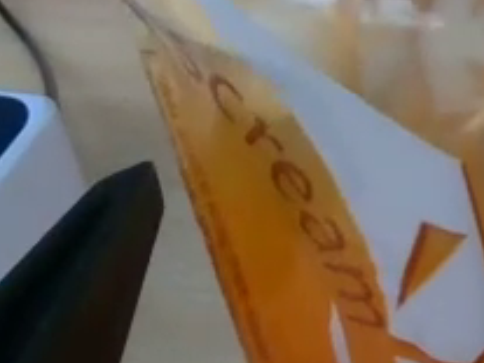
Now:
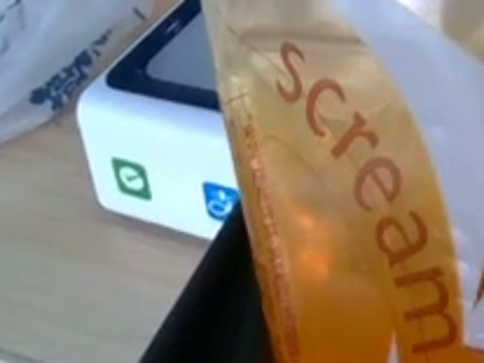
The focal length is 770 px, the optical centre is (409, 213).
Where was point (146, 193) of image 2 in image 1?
out of view
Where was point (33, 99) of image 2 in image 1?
out of view
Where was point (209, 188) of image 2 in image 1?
out of view
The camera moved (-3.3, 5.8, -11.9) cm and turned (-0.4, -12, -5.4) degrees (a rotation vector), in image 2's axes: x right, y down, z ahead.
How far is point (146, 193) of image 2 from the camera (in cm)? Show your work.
In image 1: out of view, so can't triangulate
Estimated depth: about 30.9 cm
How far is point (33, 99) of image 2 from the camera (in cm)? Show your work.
In image 1: out of view, so can't triangulate
Estimated depth: about 38.5 cm
